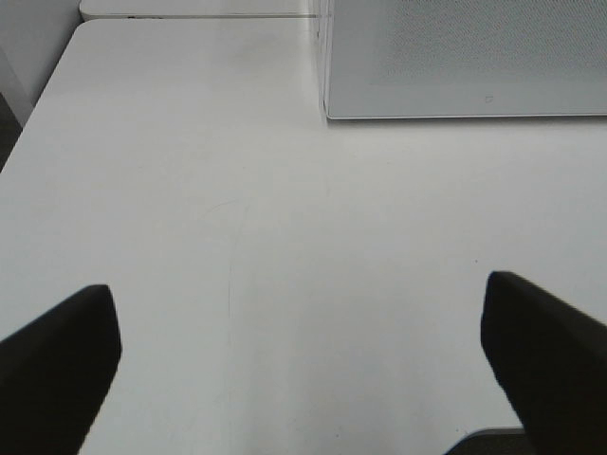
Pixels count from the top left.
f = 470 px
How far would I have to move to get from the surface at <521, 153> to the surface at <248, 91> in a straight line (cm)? approx 32.7 cm
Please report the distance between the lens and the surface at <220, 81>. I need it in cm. Looks like 60.5 cm.
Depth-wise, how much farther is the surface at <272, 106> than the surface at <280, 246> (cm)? 13.6 cm farther.
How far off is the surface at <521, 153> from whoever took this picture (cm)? It's roughly 51.2 cm from the lens.
